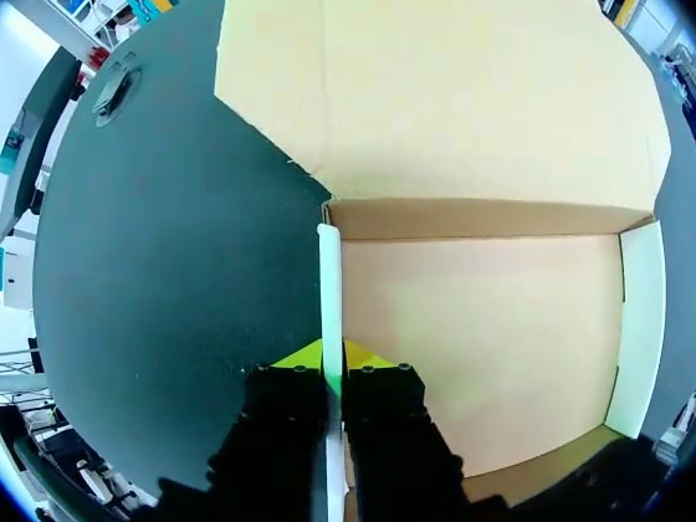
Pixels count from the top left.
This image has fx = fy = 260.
> Which one is more in the foreground, the spot at pixel (x=347, y=384) or the spot at pixel (x=508, y=295)? Answer in a sentence.
I'd say the spot at pixel (x=347, y=384).
> i need the depth for the spot at pixel (x=172, y=87)
Answer in a sentence.
The depth is 16.1cm.
> Measure the straight-line distance from the spot at pixel (x=172, y=87) to the spot at pixel (x=249, y=204). Tell me briefly.
Around 16.9cm.
> Which is further off, the box floor located at (x=472, y=341) or the spot at pixel (x=277, y=303)? Tell me briefly.
the spot at pixel (x=277, y=303)
> distance from camera to the spot at pixel (x=154, y=152)? Answer in a sentence.
It's about 15.1cm away.
